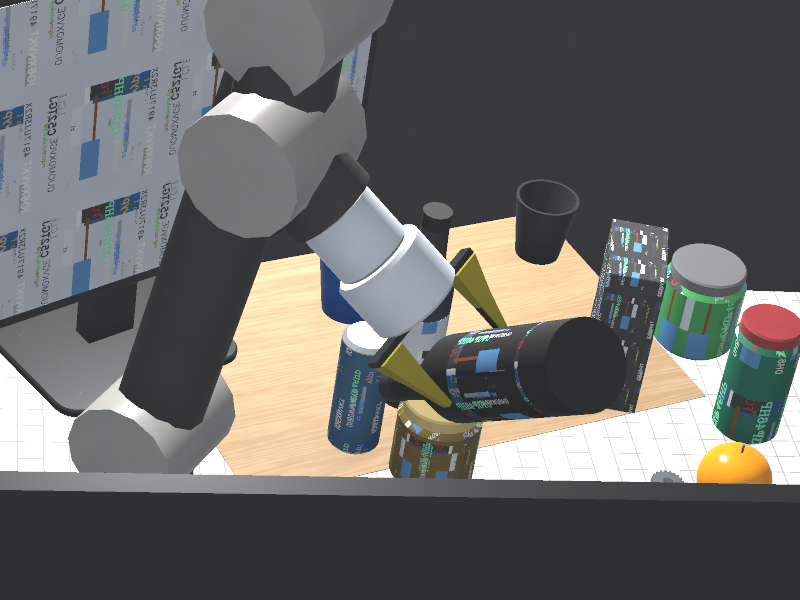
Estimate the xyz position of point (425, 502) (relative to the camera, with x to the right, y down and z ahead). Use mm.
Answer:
(18, 145, 1690)

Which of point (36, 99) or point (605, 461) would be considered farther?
point (605, 461)

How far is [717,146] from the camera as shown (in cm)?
298.3

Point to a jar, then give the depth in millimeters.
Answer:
[758, 374], 2425 millimeters

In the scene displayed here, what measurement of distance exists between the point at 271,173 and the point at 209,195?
66 millimetres

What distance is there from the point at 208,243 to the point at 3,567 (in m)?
0.40

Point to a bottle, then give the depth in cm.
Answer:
[523, 371], 184.3 cm

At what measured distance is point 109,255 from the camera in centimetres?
238.6

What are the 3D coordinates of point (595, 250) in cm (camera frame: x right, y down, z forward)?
(25.2, -6.4, 305.6)

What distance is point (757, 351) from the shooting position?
2.41 meters

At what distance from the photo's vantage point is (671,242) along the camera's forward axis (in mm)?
3064

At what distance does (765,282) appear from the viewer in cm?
312.5

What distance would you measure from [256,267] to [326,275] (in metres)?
0.51

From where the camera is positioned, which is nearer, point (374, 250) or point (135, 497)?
point (135, 497)

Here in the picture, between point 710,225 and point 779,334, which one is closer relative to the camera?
point 779,334

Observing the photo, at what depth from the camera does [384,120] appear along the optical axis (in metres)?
2.89

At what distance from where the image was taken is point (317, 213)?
6.114ft

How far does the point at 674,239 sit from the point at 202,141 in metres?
1.33

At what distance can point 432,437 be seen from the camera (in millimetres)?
2298
